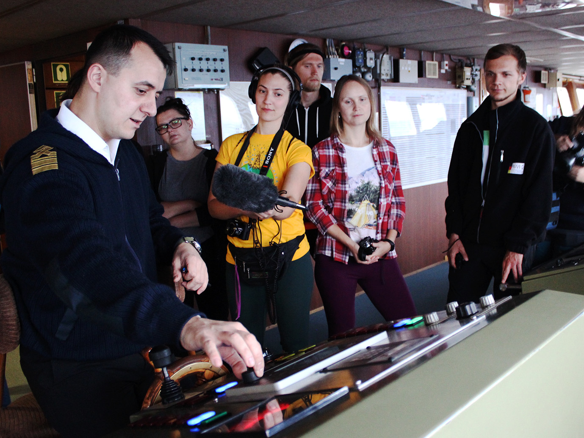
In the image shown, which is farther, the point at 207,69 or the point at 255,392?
the point at 207,69

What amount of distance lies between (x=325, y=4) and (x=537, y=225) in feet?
5.75

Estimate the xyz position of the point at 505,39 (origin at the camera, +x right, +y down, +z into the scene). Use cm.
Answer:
(208, -175, 474)

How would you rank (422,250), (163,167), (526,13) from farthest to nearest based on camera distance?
1. (422,250)
2. (526,13)
3. (163,167)

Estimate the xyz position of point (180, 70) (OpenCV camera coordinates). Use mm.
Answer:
(-725, -963, 3147)

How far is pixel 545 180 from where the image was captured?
2247 millimetres

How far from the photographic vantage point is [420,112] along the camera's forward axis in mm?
5249

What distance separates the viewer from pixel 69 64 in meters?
4.04

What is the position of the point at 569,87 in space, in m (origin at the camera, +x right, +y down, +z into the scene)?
(5.23, -2.48, 9.14)

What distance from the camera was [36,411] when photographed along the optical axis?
1416mm

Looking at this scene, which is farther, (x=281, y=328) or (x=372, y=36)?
(x=372, y=36)

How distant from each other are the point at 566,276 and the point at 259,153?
1368 mm

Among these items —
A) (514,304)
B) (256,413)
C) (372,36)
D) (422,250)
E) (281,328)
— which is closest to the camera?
(256,413)

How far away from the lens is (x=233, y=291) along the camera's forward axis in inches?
89.3

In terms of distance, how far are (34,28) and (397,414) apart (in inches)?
140

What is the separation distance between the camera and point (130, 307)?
0.86 meters

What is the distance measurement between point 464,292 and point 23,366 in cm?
196

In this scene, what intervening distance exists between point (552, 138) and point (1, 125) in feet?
14.6

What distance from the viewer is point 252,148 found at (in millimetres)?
2312

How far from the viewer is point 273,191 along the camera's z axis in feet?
6.32

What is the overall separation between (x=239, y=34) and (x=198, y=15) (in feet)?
2.01

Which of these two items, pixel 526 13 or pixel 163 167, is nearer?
pixel 163 167

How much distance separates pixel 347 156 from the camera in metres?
2.54
